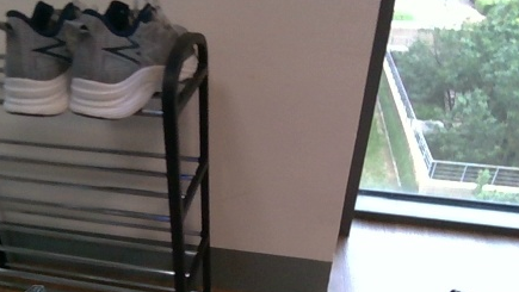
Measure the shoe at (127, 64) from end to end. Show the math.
Real span ≈ 13.1 cm
Opposite edges: (125, 4), (129, 115)
Span in the image = √((129 - 125)² + (115 - 4)²) = 111 px
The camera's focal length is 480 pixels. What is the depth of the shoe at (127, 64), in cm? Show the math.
Distance = focal length × real span / span in the image = 480 × 13.1 / 111 = 56.6 cm
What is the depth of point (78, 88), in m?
0.582
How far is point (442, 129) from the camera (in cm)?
115.2
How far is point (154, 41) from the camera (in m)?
0.538
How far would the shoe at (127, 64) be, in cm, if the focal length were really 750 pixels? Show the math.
Distance = focal length × real span / span in the image = 750 × 13.1 / 111 = 88.5 cm
